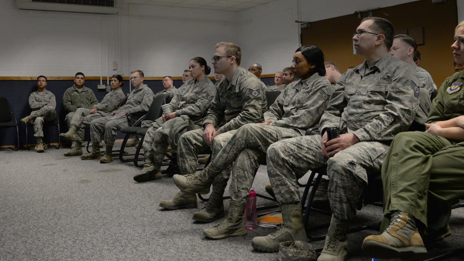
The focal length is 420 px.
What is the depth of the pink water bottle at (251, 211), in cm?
266.8
